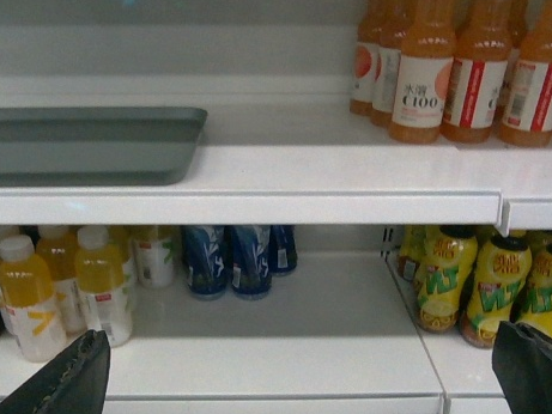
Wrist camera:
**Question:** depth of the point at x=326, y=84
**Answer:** 0.784 m.

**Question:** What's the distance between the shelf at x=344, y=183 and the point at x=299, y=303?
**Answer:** 0.340 m.

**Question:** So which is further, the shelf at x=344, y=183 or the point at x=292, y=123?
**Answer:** The point at x=292, y=123.

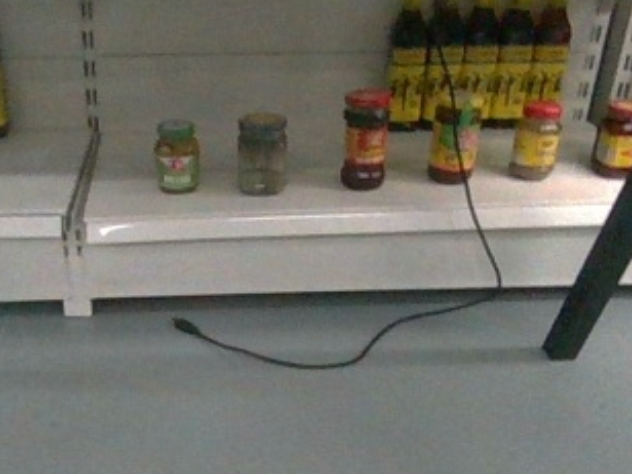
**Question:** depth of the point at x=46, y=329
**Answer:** 1.160 m.

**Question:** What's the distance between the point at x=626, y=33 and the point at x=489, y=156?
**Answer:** 0.369 m.

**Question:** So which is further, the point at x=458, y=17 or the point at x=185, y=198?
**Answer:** The point at x=458, y=17.

